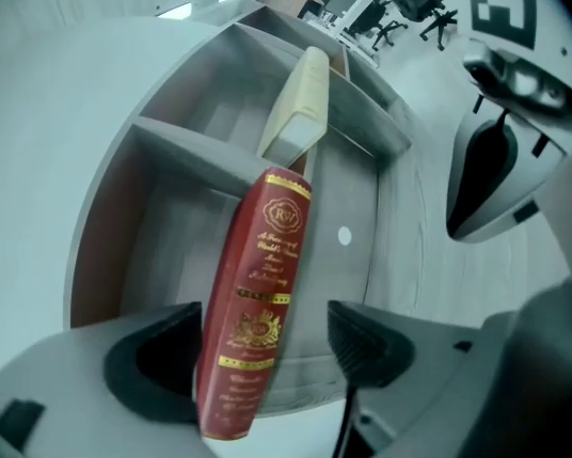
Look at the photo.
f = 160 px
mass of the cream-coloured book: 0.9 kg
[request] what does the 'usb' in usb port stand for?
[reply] universal serial bus
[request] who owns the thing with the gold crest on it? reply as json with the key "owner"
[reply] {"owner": "can't tell from the photo"}
[request] Nearer to camera: the red book seen at <256, 303>, or the surface at <169, 247>?
[reply] Closer: the red book seen at <256, 303>
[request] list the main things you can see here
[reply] two books, a shelf unit, gripper fingers, office chairs
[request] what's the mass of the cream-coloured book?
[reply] the cream-coloured book has a mass of 0.9 kg.
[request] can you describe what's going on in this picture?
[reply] a gripper is around a red box-like book with gold decoration, in front of a grey shelf unit. another pale, cream-coloured book sits further along the shelf. there are some office chairs in the background.
